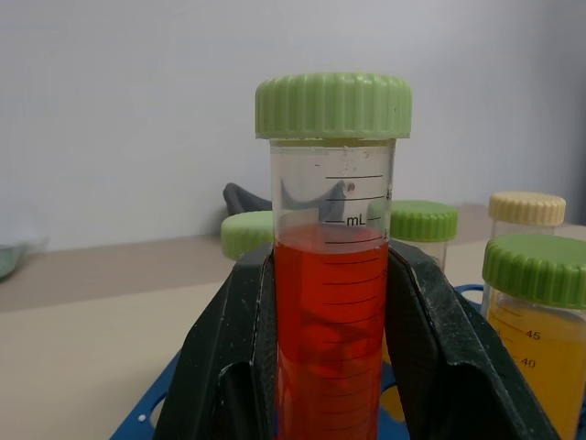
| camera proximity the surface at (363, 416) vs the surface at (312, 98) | the surface at (312, 98) |
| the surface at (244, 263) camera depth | 87 millimeters |
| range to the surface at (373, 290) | 83 millimeters |
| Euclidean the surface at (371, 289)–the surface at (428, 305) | 15 millimeters |
